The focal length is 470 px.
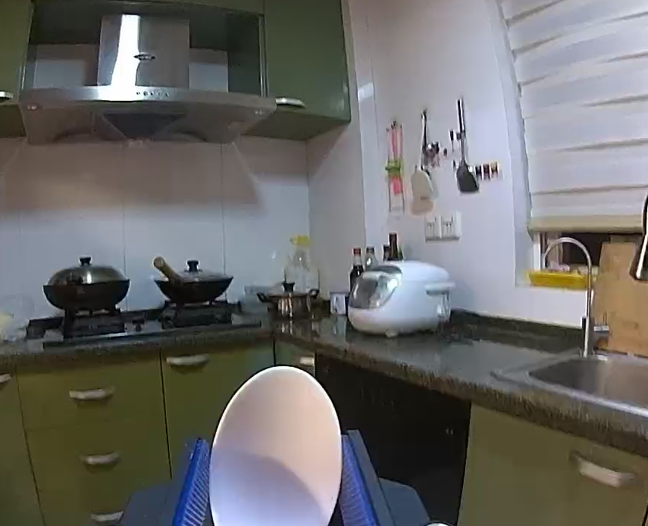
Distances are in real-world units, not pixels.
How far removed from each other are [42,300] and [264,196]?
111.2 cm

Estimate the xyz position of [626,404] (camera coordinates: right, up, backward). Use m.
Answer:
(0.517, -0.209, -0.641)

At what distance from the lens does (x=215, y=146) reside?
6.860ft

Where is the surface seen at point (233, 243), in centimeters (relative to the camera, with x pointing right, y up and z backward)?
(-40.8, 9.2, -210.8)

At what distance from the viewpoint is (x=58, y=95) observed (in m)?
1.33

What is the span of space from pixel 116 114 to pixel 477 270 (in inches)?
54.74

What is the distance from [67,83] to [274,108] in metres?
0.95

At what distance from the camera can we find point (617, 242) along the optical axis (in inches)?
43.71

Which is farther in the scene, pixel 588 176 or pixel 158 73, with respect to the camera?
pixel 158 73

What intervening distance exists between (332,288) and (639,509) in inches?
66.08

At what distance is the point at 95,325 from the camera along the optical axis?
1.48 metres

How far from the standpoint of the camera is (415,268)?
139.0 centimetres

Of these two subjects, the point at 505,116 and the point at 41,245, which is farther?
the point at 41,245

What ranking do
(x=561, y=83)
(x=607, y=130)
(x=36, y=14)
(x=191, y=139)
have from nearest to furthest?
(x=607, y=130), (x=561, y=83), (x=36, y=14), (x=191, y=139)

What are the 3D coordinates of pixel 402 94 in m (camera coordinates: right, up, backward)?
(0.335, 0.701, -1.834)

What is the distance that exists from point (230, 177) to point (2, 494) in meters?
1.63

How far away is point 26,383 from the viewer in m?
1.17

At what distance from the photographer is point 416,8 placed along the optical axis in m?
1.72

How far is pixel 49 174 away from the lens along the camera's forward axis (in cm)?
169.9

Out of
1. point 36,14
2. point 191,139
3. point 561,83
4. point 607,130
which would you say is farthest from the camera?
point 191,139

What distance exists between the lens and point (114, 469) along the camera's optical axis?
4.282 feet

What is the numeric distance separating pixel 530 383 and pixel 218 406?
41.52 inches

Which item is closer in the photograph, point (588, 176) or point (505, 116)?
point (588, 176)
